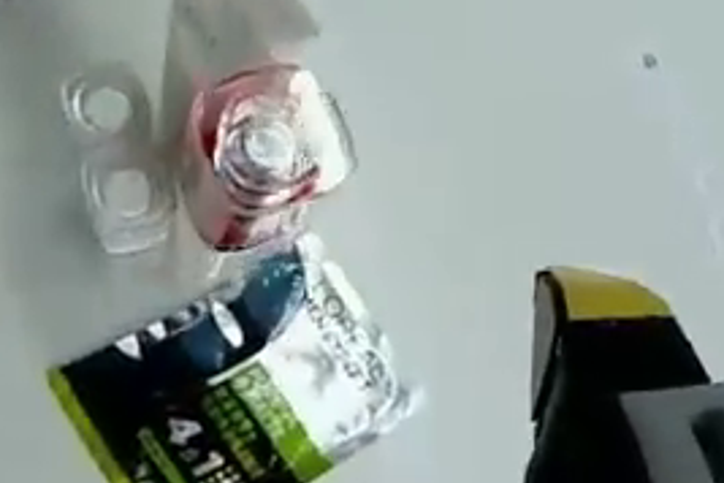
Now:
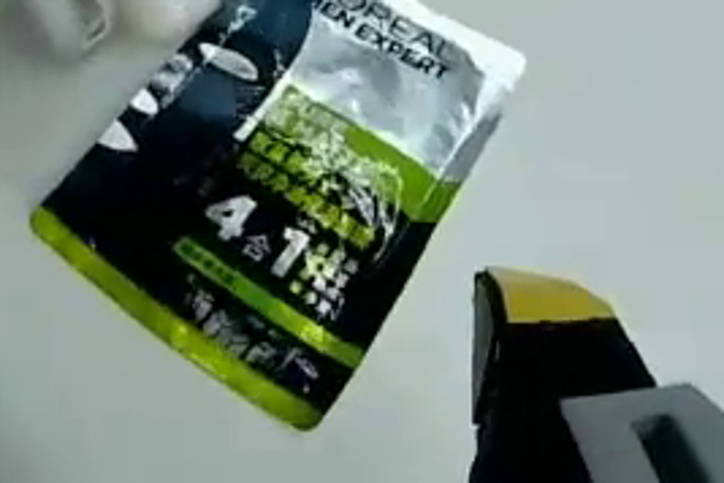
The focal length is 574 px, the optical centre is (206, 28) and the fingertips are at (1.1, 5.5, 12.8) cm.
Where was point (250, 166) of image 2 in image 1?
[208, 405]
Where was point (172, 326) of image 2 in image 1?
[118, 477]
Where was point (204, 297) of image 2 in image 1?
[144, 467]
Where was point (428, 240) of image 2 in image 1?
out of view
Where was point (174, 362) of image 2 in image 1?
out of view
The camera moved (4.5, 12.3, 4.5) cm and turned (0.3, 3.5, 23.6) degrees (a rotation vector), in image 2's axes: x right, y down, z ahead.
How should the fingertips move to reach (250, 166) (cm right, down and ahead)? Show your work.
Match in image 1: (208, 405)
Lens distortion: too large to triangulate
Estimated depth ≈ 19.0 cm
Right of the camera = (x − centre x) × depth / focal length = (250 − 206) × 19.0 / 574 = 1.5 cm
Down from the camera = (y − centre y) × depth / focal length = (166 − 28) × 19.0 / 574 = 4.6 cm
From the fingertips = (right, down, depth) − fingertips = (1.5, 4.6, 19.0) − (1.1, 5.5, 12.8) = (0.4, -0.9, 6.2) cm
Between the fingers? no
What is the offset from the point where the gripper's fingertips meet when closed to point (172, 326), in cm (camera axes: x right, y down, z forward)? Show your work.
Match in image 1: (118, 477)
Lens distortion: too large to triangulate
Estimated depth ≈ 16.3 cm
Right of the camera ≈ -1.1 cm
Down from the camera ≈ 9.4 cm
From the fingertips = (right, down, depth) − fingertips = (-1.1, 9.4, 16.3) − (1.1, 5.5, 12.8) = (-2.2, 3.9, 3.5) cm
Between the fingers? no
